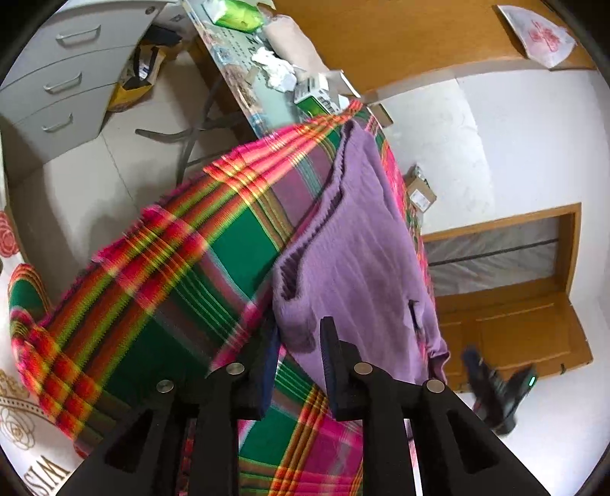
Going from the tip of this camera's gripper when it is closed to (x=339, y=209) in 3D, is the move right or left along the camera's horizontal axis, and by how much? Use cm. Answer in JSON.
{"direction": "right", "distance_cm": 3.1}

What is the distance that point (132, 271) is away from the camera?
76 millimetres

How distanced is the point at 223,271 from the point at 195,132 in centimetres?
70.0

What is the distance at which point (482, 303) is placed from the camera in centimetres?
164.4

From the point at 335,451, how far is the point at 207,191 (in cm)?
22.1

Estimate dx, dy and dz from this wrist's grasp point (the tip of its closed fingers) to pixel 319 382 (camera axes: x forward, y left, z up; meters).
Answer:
(0.024, -0.012, -0.052)

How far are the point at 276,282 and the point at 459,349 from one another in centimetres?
188.8

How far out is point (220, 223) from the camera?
0.113 m

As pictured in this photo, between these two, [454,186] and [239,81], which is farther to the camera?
[454,186]

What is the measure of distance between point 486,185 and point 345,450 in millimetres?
1626

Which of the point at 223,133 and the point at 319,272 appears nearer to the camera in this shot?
the point at 319,272

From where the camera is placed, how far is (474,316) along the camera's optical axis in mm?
1595

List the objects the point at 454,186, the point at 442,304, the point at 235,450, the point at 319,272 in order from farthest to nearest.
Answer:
the point at 442,304 → the point at 454,186 → the point at 319,272 → the point at 235,450

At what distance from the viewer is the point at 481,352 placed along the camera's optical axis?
1277 mm

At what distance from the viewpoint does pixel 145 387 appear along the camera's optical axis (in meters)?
0.068

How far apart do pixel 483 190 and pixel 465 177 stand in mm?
157

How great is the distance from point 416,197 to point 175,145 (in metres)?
1.295

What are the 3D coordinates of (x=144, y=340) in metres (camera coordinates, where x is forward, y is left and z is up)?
(0.074, 0.063, -0.031)

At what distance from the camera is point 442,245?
1.772m

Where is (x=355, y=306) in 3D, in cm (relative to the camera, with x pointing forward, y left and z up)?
(19.5, -4.5, -3.7)

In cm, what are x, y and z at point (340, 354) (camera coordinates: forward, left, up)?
(8.9, -1.5, -3.7)

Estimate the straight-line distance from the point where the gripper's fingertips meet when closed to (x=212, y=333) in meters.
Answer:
0.052

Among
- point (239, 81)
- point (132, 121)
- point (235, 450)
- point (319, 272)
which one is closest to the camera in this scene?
point (235, 450)

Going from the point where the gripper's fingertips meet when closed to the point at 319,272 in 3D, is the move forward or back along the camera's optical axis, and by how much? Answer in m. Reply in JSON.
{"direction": "forward", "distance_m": 0.032}

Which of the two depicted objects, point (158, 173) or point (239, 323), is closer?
point (239, 323)

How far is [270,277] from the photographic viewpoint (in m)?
0.134

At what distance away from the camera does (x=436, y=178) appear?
1.267 meters
